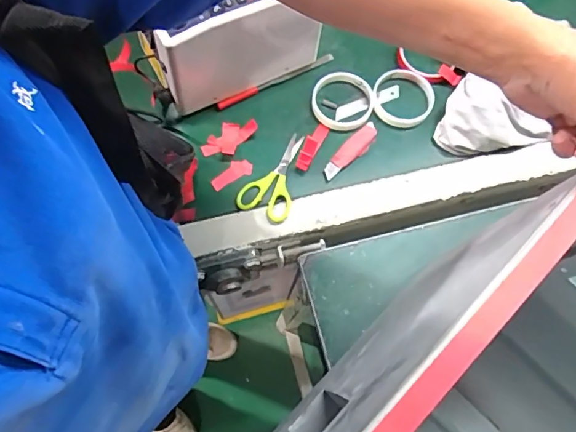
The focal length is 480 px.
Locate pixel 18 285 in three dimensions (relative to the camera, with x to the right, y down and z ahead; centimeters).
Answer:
(-13.1, 3.4, 23.5)

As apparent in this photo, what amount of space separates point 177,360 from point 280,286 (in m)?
0.38

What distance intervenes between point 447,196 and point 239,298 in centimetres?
39.1

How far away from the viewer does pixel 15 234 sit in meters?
0.23

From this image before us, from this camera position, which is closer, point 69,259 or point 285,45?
point 69,259

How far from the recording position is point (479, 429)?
53.7 centimetres

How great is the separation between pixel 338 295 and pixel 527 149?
0.33 m

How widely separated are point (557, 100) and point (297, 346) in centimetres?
94.2

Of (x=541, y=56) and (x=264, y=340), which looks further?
(x=264, y=340)

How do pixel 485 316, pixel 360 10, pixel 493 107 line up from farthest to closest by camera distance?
pixel 493 107, pixel 360 10, pixel 485 316

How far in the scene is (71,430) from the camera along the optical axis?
324 millimetres

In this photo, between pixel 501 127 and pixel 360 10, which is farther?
pixel 501 127

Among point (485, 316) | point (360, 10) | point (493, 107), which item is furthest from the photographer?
point (493, 107)

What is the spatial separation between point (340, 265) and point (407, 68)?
29.6cm

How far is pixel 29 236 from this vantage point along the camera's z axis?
0.24 meters

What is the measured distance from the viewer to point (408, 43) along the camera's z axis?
322 mm

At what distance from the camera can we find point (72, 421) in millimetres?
317

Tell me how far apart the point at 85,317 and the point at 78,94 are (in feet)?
0.46

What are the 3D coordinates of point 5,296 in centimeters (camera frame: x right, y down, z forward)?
(-13.4, 3.8, 22.9)

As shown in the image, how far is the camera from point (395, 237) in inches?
24.23

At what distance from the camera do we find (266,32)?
65.1 centimetres

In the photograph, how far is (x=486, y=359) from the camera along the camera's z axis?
0.63 meters

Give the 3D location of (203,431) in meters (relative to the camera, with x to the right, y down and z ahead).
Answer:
(-0.210, 0.536, 1.198)
